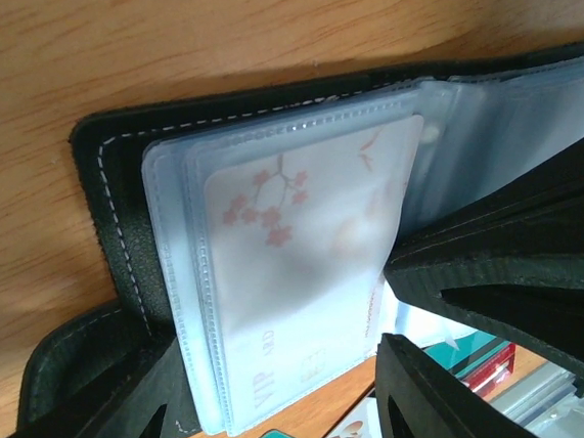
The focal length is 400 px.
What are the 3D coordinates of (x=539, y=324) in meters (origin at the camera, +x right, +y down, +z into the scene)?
(0.061, 0.026, 0.102)

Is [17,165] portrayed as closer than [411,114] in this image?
Yes

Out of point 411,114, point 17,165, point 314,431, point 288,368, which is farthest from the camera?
point 314,431

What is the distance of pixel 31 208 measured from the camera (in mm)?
68

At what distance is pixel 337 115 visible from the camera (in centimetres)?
7.8

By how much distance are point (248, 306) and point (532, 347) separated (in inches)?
2.85

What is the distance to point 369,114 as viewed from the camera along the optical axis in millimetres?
81

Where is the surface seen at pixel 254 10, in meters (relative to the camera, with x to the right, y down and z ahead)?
(-0.006, -0.036, 0.068)

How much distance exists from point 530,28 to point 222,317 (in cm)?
10.4

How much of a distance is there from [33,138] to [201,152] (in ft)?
0.09

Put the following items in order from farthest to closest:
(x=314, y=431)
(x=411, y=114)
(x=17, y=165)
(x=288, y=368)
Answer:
(x=314, y=431)
(x=288, y=368)
(x=411, y=114)
(x=17, y=165)

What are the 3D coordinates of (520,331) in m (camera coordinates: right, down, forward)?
(0.057, 0.028, 0.101)

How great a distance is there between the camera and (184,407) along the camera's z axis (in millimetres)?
112

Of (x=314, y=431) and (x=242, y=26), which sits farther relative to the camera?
(x=314, y=431)

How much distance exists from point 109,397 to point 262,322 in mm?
40

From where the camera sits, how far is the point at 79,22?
0.06 metres

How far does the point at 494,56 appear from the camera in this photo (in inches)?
3.99

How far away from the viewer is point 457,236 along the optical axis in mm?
99

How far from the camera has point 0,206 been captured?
6.5cm

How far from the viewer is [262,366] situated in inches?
4.20

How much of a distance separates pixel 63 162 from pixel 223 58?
3.3 cm

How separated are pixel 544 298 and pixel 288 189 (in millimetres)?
75

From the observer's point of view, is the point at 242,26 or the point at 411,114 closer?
the point at 242,26
